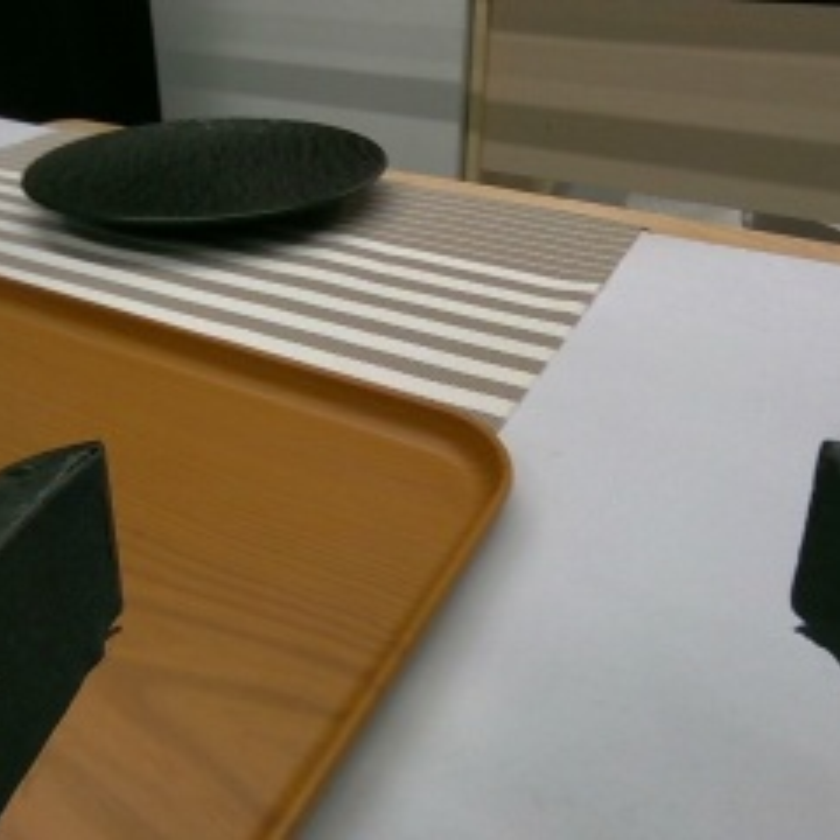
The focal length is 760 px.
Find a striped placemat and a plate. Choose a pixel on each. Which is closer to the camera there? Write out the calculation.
Striped placemat: pixel (428, 292), depth ≈ 34.9 cm
Plate: pixel (190, 173), depth ≈ 47.6 cm
Depths: 34.9 < 47.6
Closer: striped placemat
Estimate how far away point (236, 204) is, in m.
0.423
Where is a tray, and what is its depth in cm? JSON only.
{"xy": [309, 488], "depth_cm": 22.8}
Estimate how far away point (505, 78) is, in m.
1.418
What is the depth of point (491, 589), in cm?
19.9
